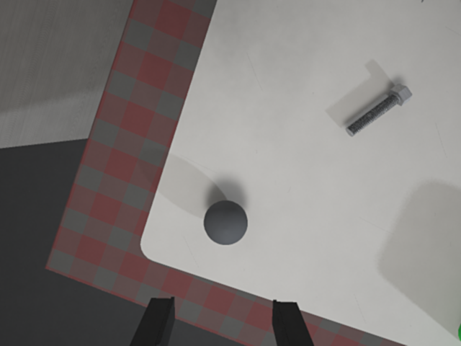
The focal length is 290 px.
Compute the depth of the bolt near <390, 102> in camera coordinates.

Approximately 25.7 centimeters

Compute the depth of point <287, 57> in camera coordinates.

Approximately 26.1 centimeters

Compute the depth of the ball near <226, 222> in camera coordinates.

Approximately 24.5 centimeters

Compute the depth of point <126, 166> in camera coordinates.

Approximately 27.6 centimeters

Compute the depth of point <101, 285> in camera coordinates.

Approximately 29.7 centimeters

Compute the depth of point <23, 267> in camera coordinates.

Approximately 121.3 centimeters

